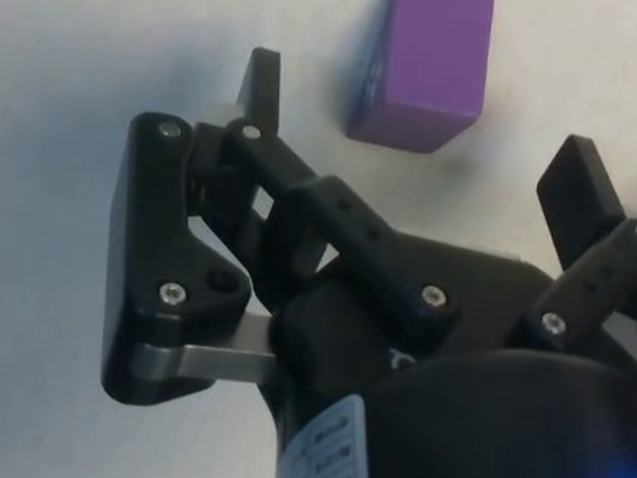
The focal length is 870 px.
Input: Camera distance of the block at (424, 75)? In cm, please.
Output: I'd say 24.5 cm.
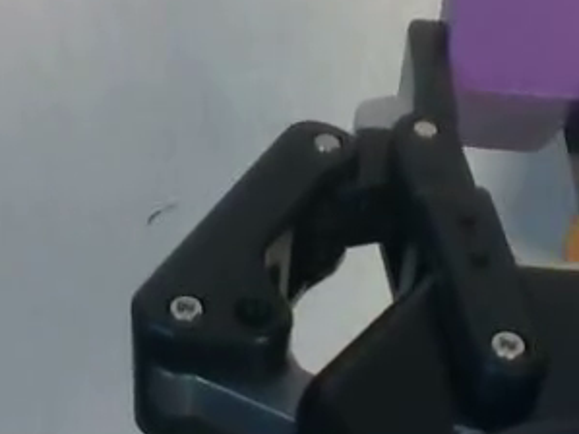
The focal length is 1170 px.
Input: Camera distance of the purple block at (519, 16)? In cm, please.
Output: I'd say 21.4 cm.
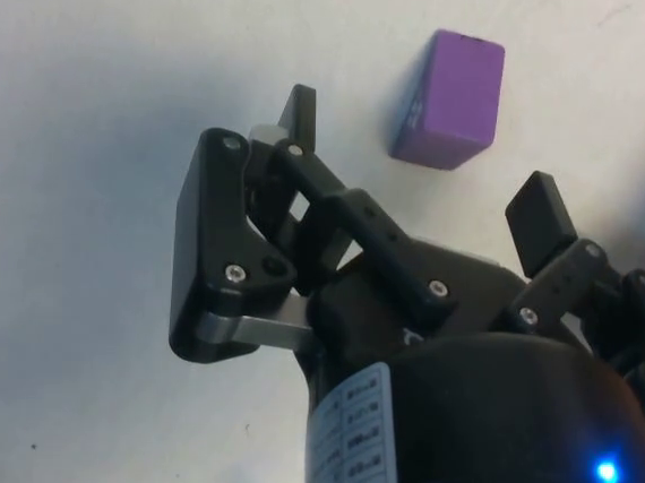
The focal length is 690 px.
Input: Camera distance of the block at (452, 112)? In cm, please.
Output: I'd say 26.7 cm.
